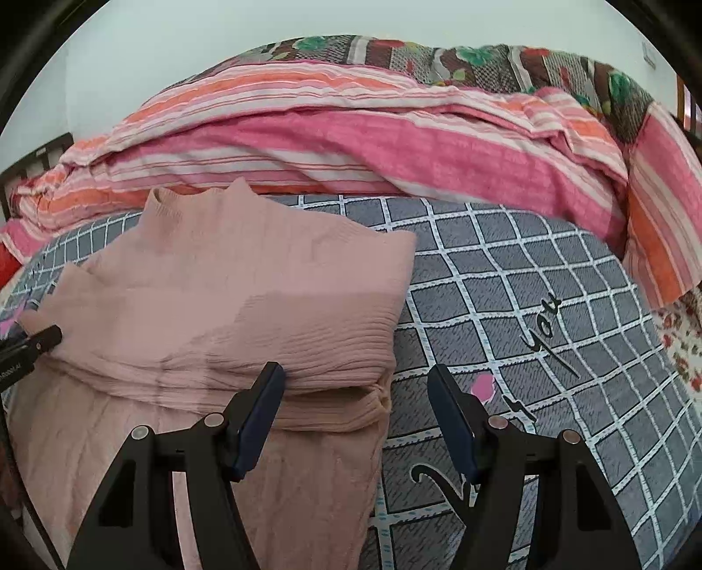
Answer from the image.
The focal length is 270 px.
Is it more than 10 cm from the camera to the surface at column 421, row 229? yep
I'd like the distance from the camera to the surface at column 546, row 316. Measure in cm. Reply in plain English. The distance from the camera to the surface at column 546, row 316 is 18.0 cm.
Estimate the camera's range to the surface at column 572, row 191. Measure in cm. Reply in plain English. The distance between the lens and the surface at column 572, row 191 is 23.6 cm.
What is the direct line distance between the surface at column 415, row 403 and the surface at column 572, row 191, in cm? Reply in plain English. The surface at column 572, row 191 lies at a distance from the surface at column 415, row 403 of about 32.0 cm.
